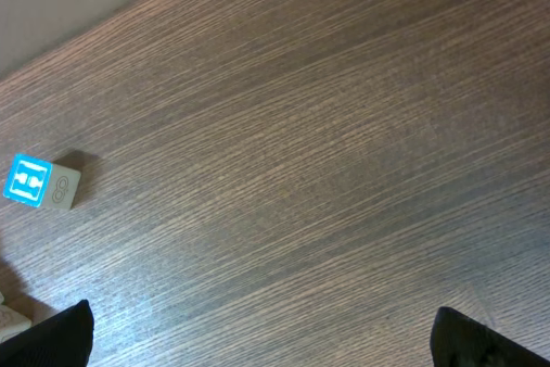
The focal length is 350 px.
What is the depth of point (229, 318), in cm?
23.1
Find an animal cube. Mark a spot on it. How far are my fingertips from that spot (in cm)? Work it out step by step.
Where the fingertips would meet: at (261, 323), depth ≈ 9.5 cm
Animal cube: at (42, 182), depth ≈ 22.9 cm
Forward = object depth - fingertip depth = 22.9 - 9.5 = 13.4 cm
Right of the fingertips ≈ -14.4 cm
Down from the fingertips ≈ -4.2 cm
Straight-line distance = sqrt(forward^2 + right^2 + down^2) = sqrt(13.4^2 + (-14.4)^2 + (-4.2)^2) = 20.1 cm
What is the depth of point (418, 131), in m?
0.228
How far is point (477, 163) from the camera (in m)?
0.220
